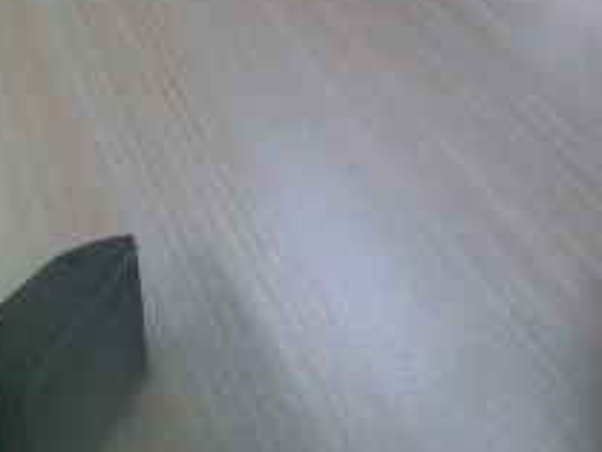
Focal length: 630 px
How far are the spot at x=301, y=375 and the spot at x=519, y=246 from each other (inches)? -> 1.8 in
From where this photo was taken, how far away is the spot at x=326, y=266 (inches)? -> 4.4 in
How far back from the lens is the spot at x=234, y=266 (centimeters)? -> 11.2 cm
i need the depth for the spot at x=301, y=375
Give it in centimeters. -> 10.2 cm
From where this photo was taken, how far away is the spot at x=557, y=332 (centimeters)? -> 10.3 cm
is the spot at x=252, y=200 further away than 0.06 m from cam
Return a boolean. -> True
